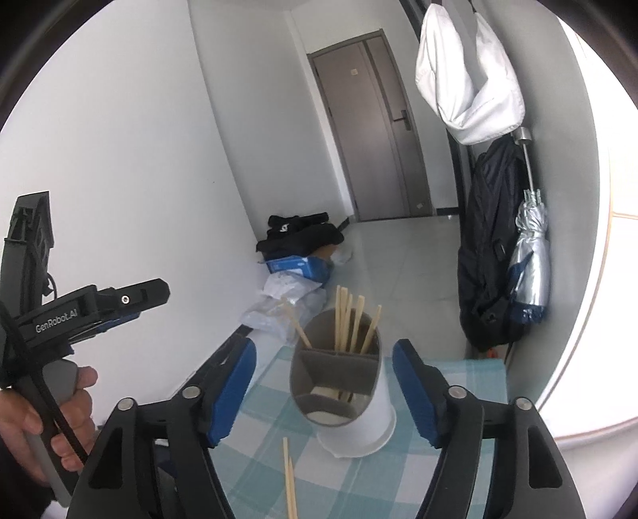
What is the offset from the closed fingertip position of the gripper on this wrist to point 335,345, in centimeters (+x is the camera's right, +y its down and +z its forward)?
(1.2, 4.7, 16.8)

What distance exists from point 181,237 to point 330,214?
5.208ft

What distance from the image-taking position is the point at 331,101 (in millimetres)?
2070

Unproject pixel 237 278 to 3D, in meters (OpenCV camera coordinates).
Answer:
(-0.489, 0.002, 1.315)

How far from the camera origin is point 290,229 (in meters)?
1.413

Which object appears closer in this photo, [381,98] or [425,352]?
[425,352]

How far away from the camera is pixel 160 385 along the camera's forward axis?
0.867 meters

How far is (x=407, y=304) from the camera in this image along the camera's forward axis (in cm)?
121.1

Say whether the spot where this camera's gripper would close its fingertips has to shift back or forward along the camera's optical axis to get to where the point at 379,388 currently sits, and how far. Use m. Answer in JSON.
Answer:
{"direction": "forward", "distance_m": 0.100}

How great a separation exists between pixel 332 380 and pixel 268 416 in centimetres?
16.8

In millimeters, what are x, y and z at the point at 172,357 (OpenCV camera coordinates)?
(-713, 373, 944)

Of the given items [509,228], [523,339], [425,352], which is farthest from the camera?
[425,352]

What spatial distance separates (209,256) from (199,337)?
0.411m

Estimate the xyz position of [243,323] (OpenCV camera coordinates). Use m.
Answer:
(-0.461, 0.259, 1.324)

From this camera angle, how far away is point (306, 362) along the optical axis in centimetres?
29.4

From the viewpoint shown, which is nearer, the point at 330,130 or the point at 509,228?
the point at 509,228

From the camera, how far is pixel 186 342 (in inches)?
40.06

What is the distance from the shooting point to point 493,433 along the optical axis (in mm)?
62

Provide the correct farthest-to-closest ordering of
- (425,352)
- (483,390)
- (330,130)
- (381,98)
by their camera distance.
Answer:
1. (330,130)
2. (381,98)
3. (425,352)
4. (483,390)

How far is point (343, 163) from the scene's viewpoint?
239.9cm

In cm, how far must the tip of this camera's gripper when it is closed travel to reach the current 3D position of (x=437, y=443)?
7.7

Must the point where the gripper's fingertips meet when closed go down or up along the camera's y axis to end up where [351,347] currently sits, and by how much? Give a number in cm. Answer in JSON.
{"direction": "down", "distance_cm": 4.6}

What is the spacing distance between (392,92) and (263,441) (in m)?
2.584

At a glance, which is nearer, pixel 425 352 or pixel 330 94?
pixel 425 352

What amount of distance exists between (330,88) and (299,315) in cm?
226.7

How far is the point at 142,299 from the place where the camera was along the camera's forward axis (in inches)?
4.97

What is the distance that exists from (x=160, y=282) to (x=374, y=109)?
2.506 m
